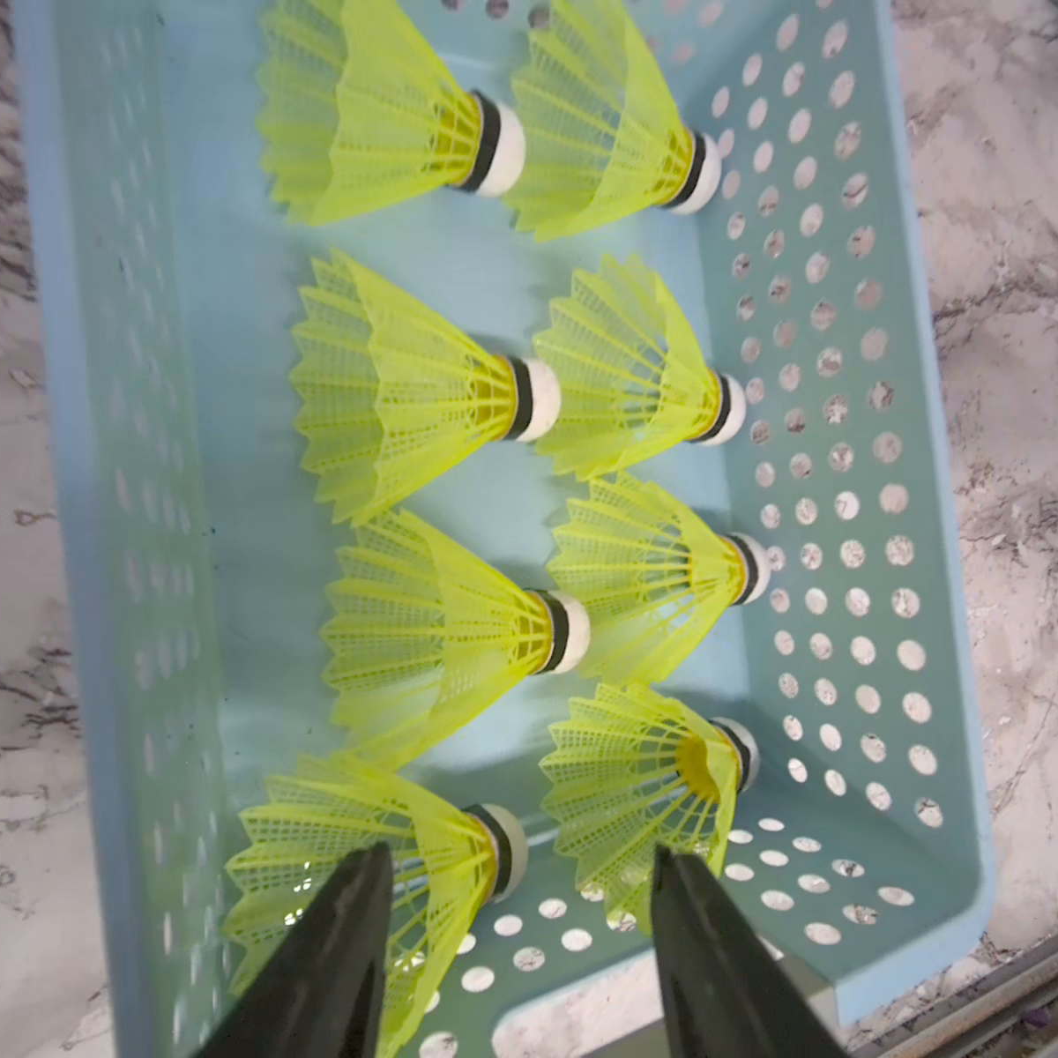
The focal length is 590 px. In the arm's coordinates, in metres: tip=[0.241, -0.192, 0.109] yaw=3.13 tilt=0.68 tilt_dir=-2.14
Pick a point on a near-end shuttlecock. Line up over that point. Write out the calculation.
Near-end shuttlecock: pixel (646, 769)
Going straight down, the gripper lands at: (403, 751)
Offset right in the picture ≈ 0.081 m
Offset up in the picture ≈ -0.012 m
Picture right, in the arm's axes = (cos(yaw), sin(yaw)) = (cos(3.13), sin(3.13)) = (-1.000, 0.012)
Picture up, in the arm's axes = (-sin(yaw), cos(yaw)) = (-0.012, -1.000)
Move = offset right * picture right + offset up * picture up = 0.081 * (-1.000, 0.012) + (-0.012) * (-0.012, -1.000) = (-0.081, 0.013) m
New position = tip + move = (0.241, -0.192) + (-0.081, 0.013) = (0.160, -0.179) m
Length of the move = sqrt((-0.081)^2 + 0.013^2) = 0.082 m
Lined up before moving (within 0.02 m)? 0.082 >= 0.02, so no
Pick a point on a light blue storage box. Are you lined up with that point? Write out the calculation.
Light blue storage box: pixel (805, 115)
Going straight down, the gripper lands at: (403, 751)
Offset right in the picture ≈ 0.126 m
Offset up in the picture ≈ 0.192 m
Picture right, in the arm's axes = (cos(yaw), sin(yaw)) = (cos(3.13), sin(3.13)) = (-1.000, 0.012)
Picture up, in the arm's axes = (-sin(yaw), cos(yaw)) = (-0.012, -1.000)
Move = offset right * picture right + offset up * picture up = 0.126 * (-1.000, 0.012) + 0.192 * (-0.012, -1.000) = (-0.128, -0.190) m
New position = tip + move = (0.241, -0.192) + (-0.128, -0.190) = (0.113, -0.382) m
Length of the move = sqrt((-0.128)^2 + (-0.190)^2) = 0.229 m
Lined up (within 0.02 m)? 0.229 >= 0.02, so no
